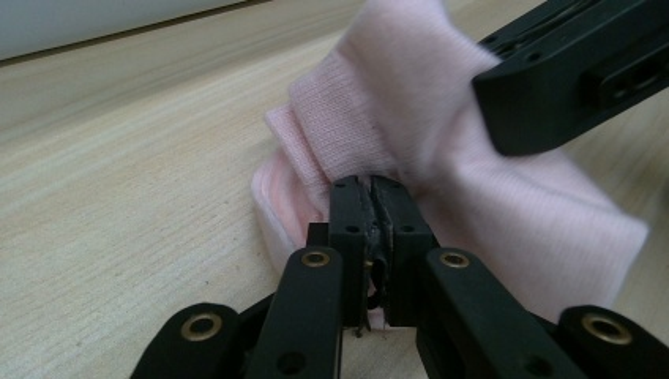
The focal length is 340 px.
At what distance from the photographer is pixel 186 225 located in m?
0.114

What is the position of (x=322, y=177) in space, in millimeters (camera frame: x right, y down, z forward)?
(-4, -4, 105)

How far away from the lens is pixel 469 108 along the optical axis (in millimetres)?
87

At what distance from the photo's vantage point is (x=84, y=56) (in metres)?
0.148

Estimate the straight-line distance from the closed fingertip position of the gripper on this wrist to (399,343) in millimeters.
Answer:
41

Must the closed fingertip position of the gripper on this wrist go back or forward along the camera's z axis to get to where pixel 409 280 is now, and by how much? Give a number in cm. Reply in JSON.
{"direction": "back", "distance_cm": 4.4}

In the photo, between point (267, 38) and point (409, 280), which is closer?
point (409, 280)

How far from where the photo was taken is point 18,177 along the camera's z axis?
113mm

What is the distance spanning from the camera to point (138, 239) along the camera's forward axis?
0.355ft

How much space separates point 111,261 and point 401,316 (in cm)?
8.8

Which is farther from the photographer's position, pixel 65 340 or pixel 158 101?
pixel 158 101

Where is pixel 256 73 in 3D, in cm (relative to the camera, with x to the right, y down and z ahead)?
(-3.7, -5.5, 16.1)

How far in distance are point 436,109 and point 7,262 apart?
0.128m

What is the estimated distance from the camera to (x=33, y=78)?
137mm

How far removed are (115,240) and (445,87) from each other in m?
0.107

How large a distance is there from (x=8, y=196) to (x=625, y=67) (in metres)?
0.170

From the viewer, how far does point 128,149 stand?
12.6 centimetres

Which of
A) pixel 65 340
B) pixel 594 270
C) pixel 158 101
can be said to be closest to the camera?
pixel 594 270

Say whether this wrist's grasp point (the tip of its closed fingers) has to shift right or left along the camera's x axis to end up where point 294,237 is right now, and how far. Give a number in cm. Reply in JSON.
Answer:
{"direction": "left", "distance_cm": 2.2}

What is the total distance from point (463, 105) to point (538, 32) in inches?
0.94

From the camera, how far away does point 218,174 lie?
0.416 ft

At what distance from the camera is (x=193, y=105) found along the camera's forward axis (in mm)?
143

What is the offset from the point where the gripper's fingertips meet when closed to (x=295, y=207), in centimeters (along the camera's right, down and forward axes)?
(-2.2, -0.2, 0.1)

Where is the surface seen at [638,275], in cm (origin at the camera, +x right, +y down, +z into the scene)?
(11.9, 3.4, 13.3)

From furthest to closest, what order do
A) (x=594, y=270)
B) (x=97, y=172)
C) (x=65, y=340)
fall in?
(x=97, y=172) > (x=65, y=340) > (x=594, y=270)

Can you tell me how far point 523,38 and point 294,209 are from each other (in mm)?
80
